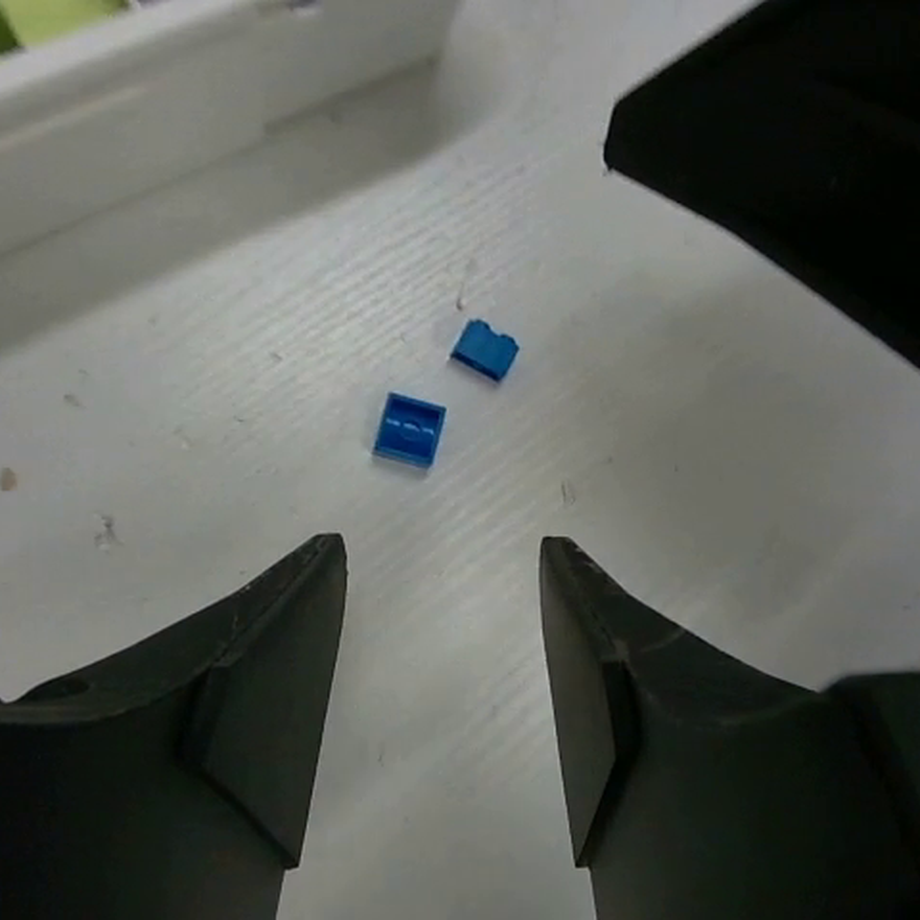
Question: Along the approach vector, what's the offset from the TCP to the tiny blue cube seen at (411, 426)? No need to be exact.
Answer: about 5 cm

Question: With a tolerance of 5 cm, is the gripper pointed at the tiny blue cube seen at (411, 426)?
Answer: yes

